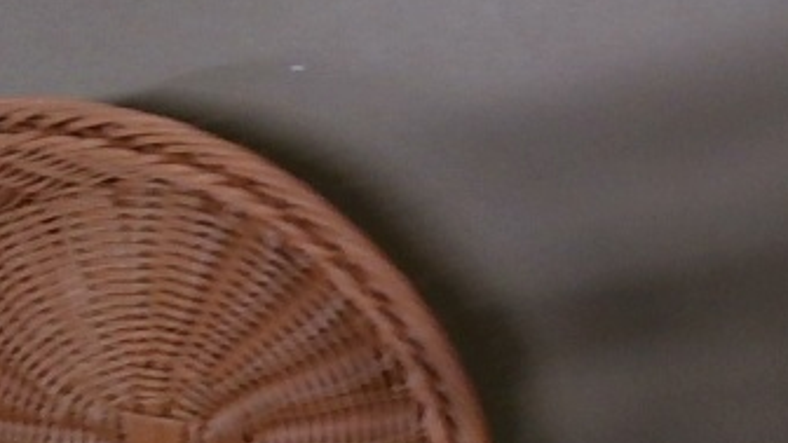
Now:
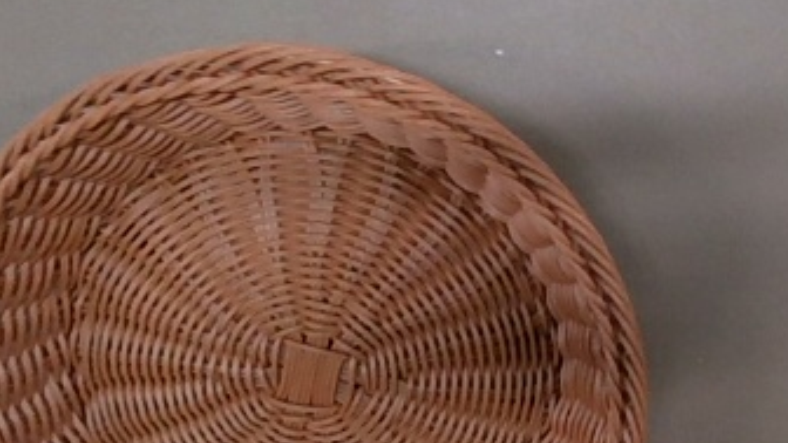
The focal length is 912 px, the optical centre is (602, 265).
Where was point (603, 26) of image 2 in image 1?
[407, 22]
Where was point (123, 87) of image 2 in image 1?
out of view
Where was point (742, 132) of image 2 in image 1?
[591, 123]
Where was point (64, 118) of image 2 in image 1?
out of view
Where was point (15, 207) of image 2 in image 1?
out of view
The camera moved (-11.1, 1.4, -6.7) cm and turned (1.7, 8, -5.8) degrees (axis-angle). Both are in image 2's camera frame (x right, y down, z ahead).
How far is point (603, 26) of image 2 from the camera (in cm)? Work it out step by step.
Match in image 1: (407, 22)
Lens distortion: small
Without the rotation = (407, 22) rotated by (-1.7, -8, 5.8) degrees = (297, 16)
Disparity in x = 297 − 603 = -306 px
Pixels from centre = 297 − 602 = -305 px
Depth = (focal length × move right − pixels from centre × move ahead) ÷ disparity = (912 × (-11.1) − (-305) × (-6.7)) ÷ (-306) = (-10123.2 − 2043.5) ÷ (-306) = -12166.7 ÷ (-306) = 39.8 cm
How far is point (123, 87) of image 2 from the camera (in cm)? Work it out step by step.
Match in image 1: out of view, so can't triangulate
Estimated depth ≈ 33.8 cm
